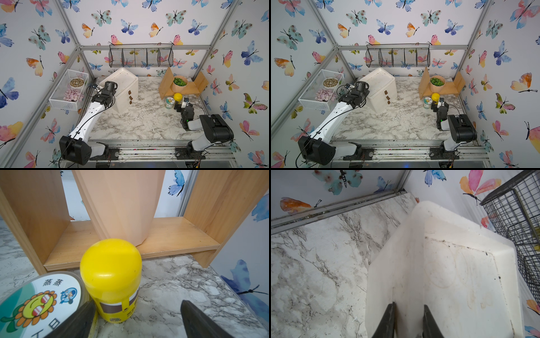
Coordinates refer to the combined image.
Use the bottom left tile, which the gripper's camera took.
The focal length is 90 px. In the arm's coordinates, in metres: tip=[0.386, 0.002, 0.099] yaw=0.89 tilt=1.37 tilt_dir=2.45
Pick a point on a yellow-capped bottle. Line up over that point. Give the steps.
Yellow-capped bottle: pixel (110, 271)
Where the gripper would land: (132, 334)
Gap right in the image ~ -0.026 m
Gap up in the image ~ 0.018 m
Image right, in the arm's axes = (cos(yaw), sin(yaw)) = (cos(0.89), sin(0.89)) = (0.629, 0.777)
Image up, in the arm's axes = (-sin(yaw), cos(yaw)) = (-0.777, 0.629)
Move = gap right * image right + gap up * image up = -0.026 * (0.629, 0.777) + 0.018 * (-0.777, 0.629) = (-0.030, -0.009) m
Target = tip + move = (0.386, 0.002) + (-0.030, -0.009) = (0.356, -0.007) m
Distance to move = sqrt((-0.030)**2 + (-0.009)**2) = 0.031 m
Lined up before moving (within 0.02 m)? 0.031 >= 0.02, so no
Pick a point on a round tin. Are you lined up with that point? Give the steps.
Round tin: pixel (40, 298)
Where the gripper would land: (132, 334)
Gap right in the image ~ -0.099 m
Gap up in the image ~ 0.006 m
Image right, in the arm's axes = (cos(yaw), sin(yaw)) = (cos(0.89), sin(0.89)) = (0.629, 0.777)
Image up, in the arm's axes = (-sin(yaw), cos(yaw)) = (-0.777, 0.629)
Move = gap right * image right + gap up * image up = -0.099 * (0.629, 0.777) + 0.006 * (-0.777, 0.629) = (-0.067, -0.073) m
Target = tip + move = (0.386, 0.002) + (-0.067, -0.073) = (0.319, -0.071) m
Distance to move = sqrt((-0.067)**2 + (-0.073)**2) = 0.099 m
Lined up (within 0.02 m)? 0.099 >= 0.02, so no
